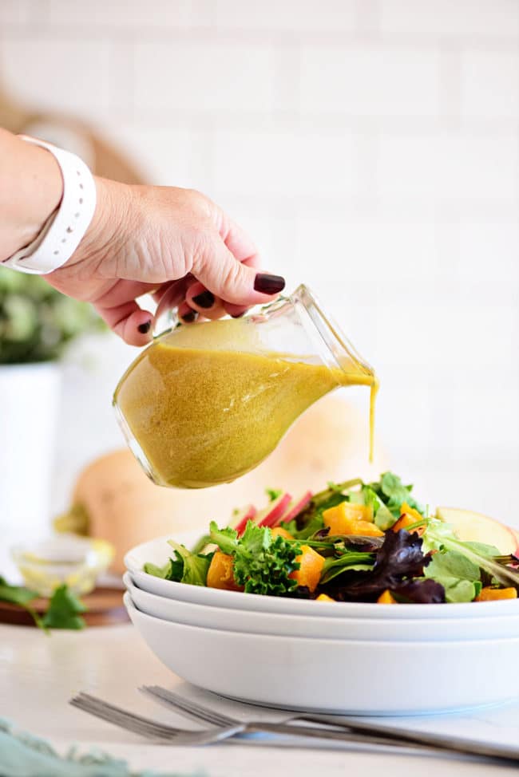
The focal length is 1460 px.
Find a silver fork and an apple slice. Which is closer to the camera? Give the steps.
Silver fork: at (218, 731), depth ≈ 61.7 cm
Apple slice: at (479, 529), depth ≈ 76.1 cm
Compare the depths: 61.7 < 76.1
Closer to the camera: silver fork
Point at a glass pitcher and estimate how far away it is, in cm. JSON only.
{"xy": [231, 388], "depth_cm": 71.3}
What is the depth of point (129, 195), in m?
0.744
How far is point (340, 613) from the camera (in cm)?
62.4
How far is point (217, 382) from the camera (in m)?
0.713
